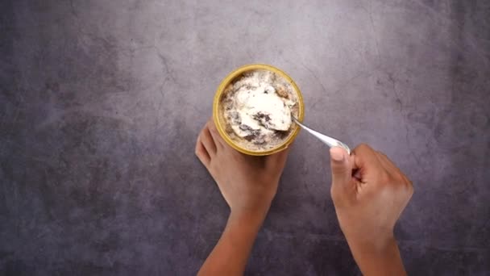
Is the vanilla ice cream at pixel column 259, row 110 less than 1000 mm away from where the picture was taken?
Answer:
Yes
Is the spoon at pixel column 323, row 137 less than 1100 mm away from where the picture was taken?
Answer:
Yes
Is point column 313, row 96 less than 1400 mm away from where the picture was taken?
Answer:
Yes
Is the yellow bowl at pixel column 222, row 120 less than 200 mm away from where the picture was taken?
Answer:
No
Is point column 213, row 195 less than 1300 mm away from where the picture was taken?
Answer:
Yes
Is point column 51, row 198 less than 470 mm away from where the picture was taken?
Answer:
No
